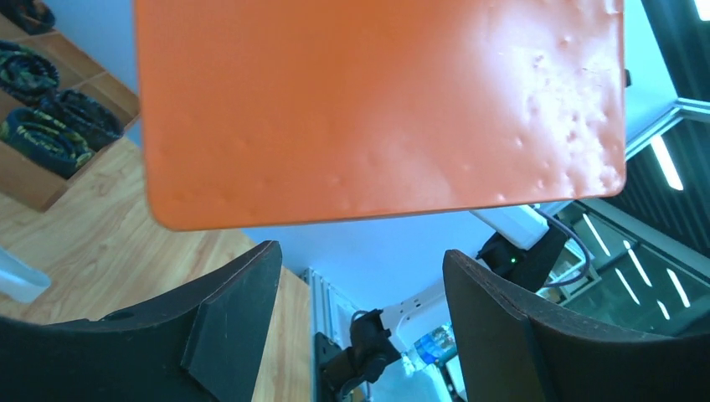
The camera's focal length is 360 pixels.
Operator: What's the distance from my viewpoint to pixel <186, 245>? Reply in plain English.
Robot: The depth is 57.6 centimeters.
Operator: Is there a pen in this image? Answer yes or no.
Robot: no
Operator: Tell me the distance from the viewpoint to pixel <252, 258>. Reply in plain English.
Robot: 11.9 centimeters, roughly.
